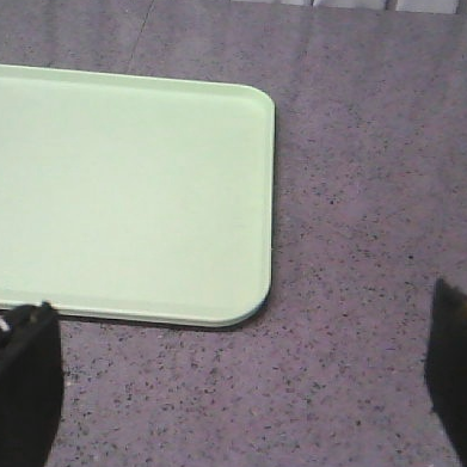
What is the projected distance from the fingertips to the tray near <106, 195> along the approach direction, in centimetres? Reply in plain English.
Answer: The tray near <106, 195> lies ahead of the gripper tips, along the gripper axis, by 29.7 centimetres.
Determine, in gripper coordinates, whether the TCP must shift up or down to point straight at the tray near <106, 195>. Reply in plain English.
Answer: For pointing at the tray near <106, 195>, the required vertical shift in the end effector's frame is down.
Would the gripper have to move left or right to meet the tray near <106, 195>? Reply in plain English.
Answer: To grasp the tray near <106, 195>, the jaws have to slide left.
